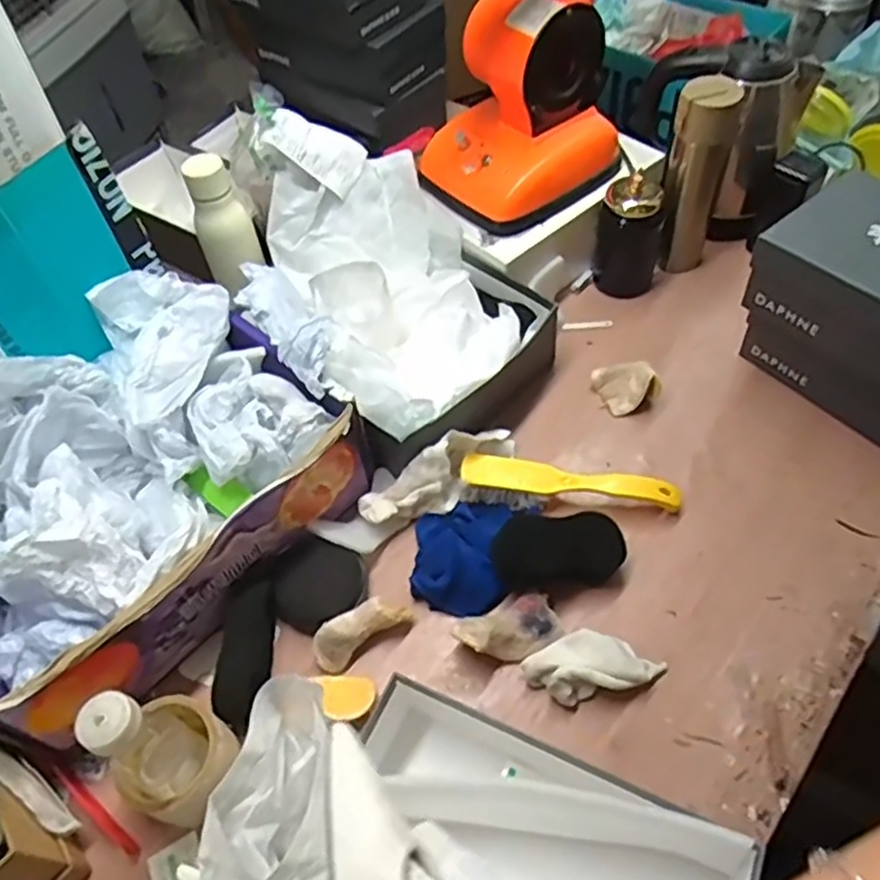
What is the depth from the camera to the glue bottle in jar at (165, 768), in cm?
55.8
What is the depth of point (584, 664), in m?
0.632
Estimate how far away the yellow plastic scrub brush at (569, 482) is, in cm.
76.4
